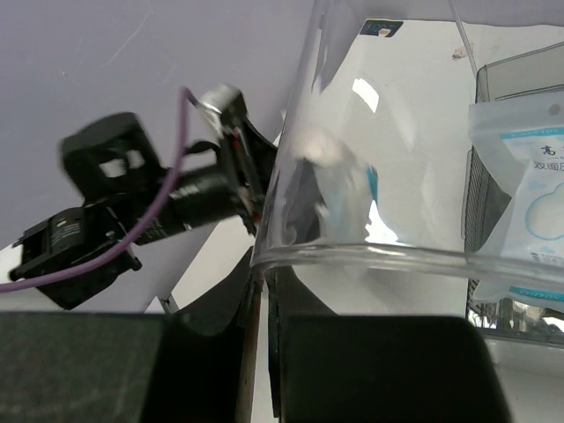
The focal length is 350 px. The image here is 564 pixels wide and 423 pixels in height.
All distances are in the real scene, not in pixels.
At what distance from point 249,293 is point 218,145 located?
235 millimetres

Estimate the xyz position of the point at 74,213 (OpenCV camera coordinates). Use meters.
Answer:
(-0.188, -0.003, 0.309)

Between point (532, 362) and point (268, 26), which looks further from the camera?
point (268, 26)

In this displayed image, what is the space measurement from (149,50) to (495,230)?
1.855 feet

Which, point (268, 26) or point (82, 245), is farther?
point (268, 26)

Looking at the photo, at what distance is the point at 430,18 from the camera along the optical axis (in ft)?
1.872

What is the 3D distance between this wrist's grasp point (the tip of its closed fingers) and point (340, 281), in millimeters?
368

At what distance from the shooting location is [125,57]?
0.550m

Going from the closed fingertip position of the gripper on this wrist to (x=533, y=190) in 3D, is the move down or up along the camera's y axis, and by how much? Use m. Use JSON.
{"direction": "up", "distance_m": 0.035}

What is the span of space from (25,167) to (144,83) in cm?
23.0

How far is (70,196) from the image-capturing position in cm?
59.2

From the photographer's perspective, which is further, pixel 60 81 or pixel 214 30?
pixel 214 30

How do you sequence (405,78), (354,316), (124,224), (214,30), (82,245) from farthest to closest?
(214,30)
(405,78)
(124,224)
(82,245)
(354,316)

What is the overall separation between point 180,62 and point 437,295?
0.547 metres

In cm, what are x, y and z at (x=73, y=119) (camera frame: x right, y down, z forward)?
(-33.4, -15.6, 54.7)

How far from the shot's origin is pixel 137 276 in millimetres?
738

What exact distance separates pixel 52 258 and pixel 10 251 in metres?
0.058

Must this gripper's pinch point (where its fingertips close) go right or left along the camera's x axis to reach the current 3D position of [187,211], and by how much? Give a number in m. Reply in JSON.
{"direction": "left", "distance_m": 0.078}

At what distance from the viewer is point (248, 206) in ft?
0.951

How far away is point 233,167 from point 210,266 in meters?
0.454

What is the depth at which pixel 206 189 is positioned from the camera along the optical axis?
301 millimetres

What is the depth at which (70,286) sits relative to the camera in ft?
0.950

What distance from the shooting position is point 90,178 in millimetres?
270

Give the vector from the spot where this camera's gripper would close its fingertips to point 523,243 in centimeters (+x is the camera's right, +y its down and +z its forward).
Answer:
(17.3, 0.2, 8.6)

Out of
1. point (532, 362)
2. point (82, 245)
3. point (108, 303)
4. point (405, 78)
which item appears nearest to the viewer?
point (82, 245)

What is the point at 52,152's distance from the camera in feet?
1.800

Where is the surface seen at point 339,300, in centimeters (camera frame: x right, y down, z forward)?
(8.1, 11.8, 48.8)
